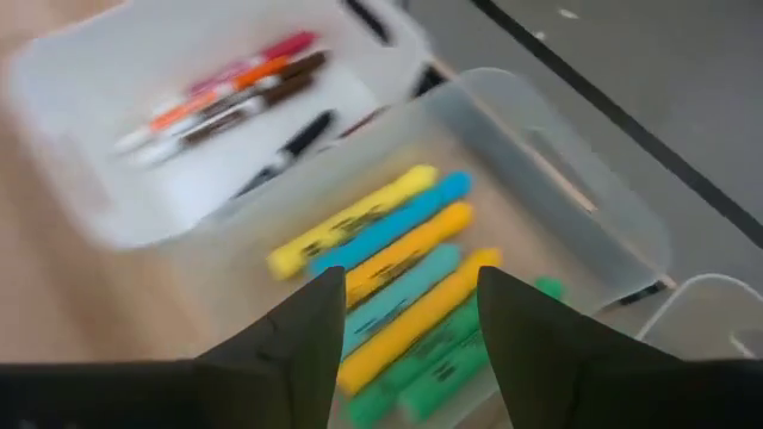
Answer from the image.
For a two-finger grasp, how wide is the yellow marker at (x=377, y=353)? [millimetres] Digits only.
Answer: 16
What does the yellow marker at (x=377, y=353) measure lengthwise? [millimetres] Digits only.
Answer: 122
